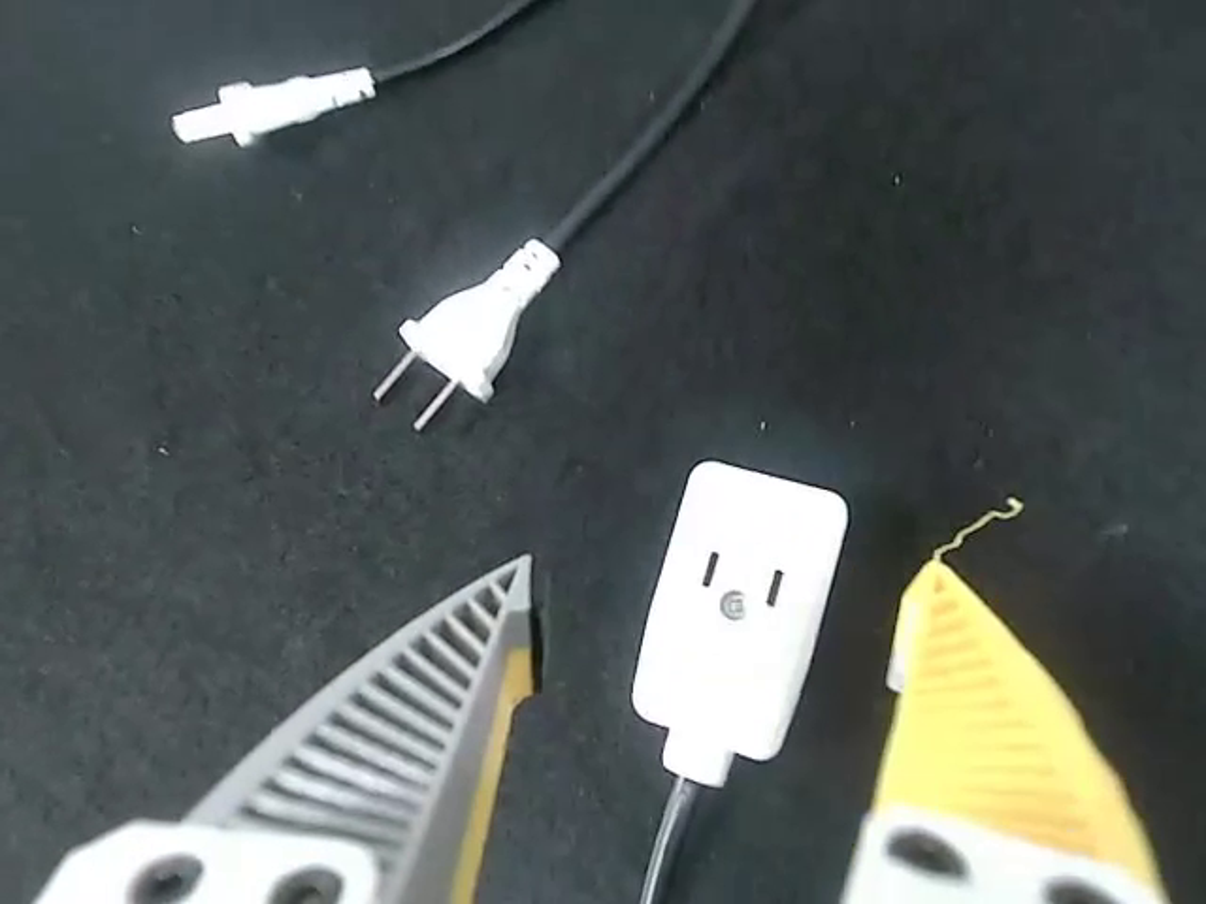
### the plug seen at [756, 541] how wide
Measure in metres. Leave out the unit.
0.029

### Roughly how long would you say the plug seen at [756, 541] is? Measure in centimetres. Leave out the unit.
5.5

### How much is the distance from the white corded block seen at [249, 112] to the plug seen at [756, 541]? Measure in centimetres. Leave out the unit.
18.3

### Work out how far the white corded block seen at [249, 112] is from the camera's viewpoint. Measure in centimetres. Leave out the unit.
23.7

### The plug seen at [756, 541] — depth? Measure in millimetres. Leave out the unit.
156

